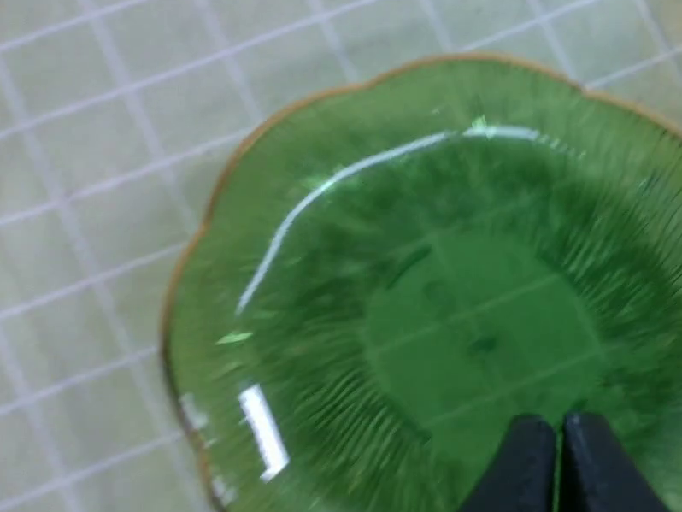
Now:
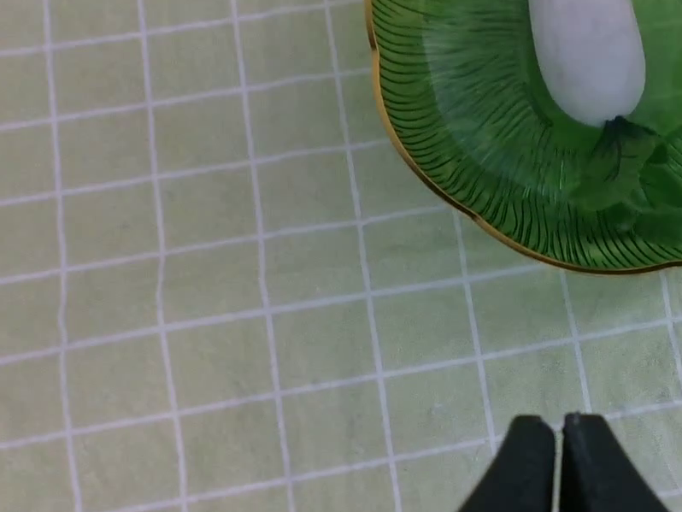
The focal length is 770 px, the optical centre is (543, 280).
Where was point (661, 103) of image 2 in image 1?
[543, 383]
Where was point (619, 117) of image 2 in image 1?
hidden
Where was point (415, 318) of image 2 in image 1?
out of view
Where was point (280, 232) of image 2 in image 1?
out of view
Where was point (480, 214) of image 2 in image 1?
out of view
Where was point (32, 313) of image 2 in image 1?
out of view
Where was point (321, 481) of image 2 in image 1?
out of view
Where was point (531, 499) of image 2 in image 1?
on the gripper
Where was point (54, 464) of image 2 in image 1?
out of view
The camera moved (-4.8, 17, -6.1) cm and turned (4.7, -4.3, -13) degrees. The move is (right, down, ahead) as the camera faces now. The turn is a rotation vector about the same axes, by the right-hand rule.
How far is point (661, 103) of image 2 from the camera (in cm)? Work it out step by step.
Same point in image 1: (543, 383)
Lens distortion: small
Corrected for the turn = (543, 383) rotated by (-4.7, 4.3, 13) degrees = (570, 452)
Shift in y = 452 − 103 = 349 px
Pixels from centre = 452 − 280 = 172 px
Depth = (focal length × move down − pixels from centre × move ahead) ÷ shift = (770 × 17 − 172 × (-6.1)) ÷ 349 = (13090 − (-1049.2)) ÷ 349 = 14139.2 ÷ 349 = 40.5 cm
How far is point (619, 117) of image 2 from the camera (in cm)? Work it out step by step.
Same point in image 1: hidden, so can't triangulate
Depth ≈ 36.5 cm
